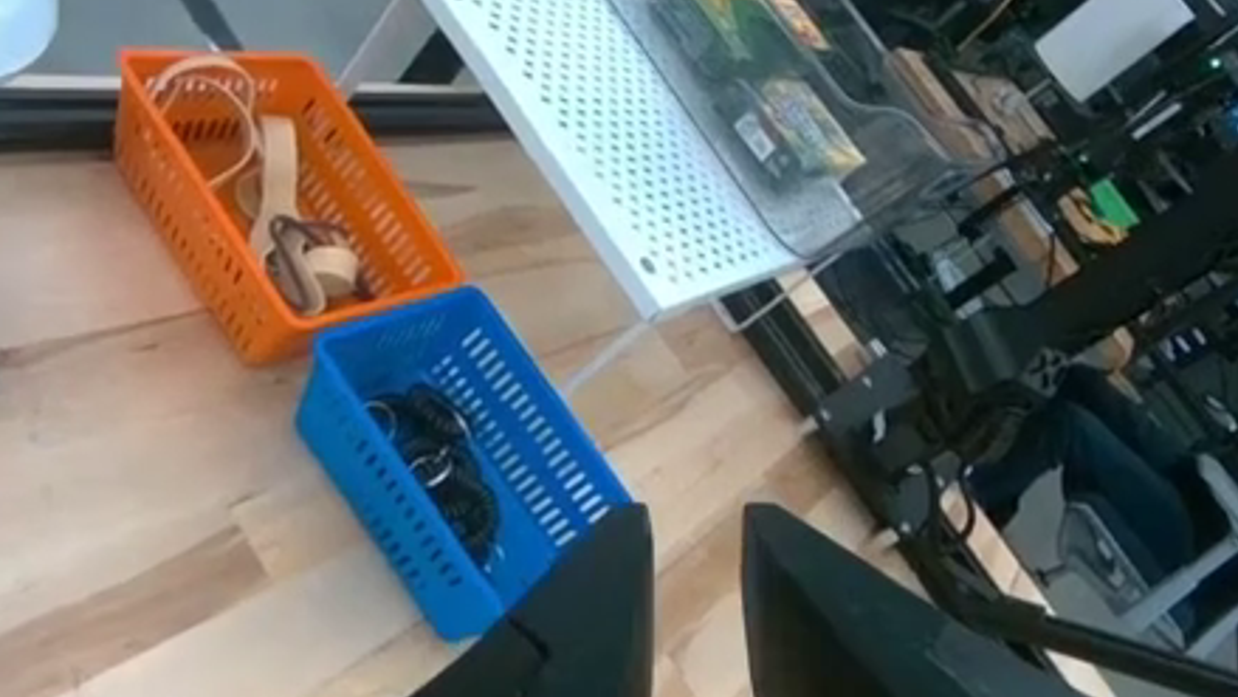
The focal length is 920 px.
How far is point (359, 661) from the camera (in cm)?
38.2
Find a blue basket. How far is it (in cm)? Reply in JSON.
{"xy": [438, 342], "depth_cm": 48.0}
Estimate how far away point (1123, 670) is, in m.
0.672
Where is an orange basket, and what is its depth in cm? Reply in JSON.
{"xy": [176, 148], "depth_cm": 39.1}
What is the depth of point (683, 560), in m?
0.557
